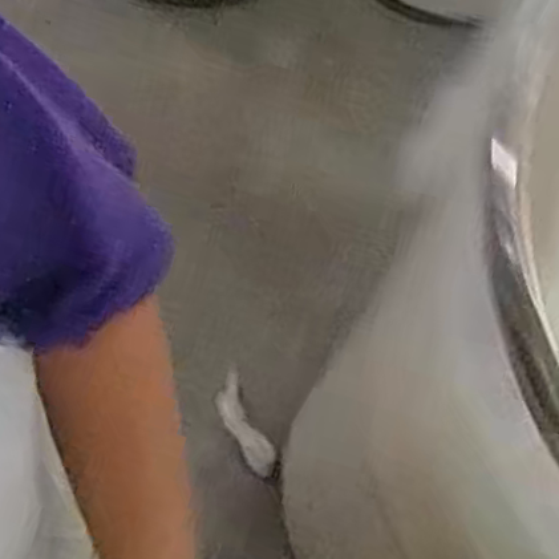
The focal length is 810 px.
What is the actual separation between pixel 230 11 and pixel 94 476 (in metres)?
1.366

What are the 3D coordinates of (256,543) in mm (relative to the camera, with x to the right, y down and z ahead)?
(-40, 435, 1343)

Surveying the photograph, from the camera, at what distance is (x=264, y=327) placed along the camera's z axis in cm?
138.9

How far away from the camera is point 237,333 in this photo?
140.2 centimetres

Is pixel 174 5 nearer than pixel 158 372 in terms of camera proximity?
No

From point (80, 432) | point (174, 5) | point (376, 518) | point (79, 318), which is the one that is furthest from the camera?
point (174, 5)

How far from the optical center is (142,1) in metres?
1.639

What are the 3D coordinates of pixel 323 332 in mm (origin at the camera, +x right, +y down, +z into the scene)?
(70, 88, 1353)

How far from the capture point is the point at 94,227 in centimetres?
31.6

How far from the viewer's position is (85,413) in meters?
0.386

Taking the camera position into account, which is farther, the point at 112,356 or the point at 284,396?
the point at 284,396

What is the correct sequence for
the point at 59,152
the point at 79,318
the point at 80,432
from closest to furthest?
the point at 59,152 → the point at 79,318 → the point at 80,432

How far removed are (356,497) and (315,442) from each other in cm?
10.5

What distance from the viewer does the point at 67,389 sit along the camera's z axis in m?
0.386

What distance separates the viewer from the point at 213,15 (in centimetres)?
160.2

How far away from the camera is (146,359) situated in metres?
0.390

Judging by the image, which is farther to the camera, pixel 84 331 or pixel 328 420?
pixel 328 420

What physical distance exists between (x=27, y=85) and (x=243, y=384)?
1144 millimetres

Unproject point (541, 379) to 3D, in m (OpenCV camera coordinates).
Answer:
(0.112, 0.043, 0.361)

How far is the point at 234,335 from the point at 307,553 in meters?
0.374

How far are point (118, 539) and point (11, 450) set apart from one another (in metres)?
0.100

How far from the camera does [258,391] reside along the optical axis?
4.536 feet

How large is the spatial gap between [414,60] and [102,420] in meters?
1.300
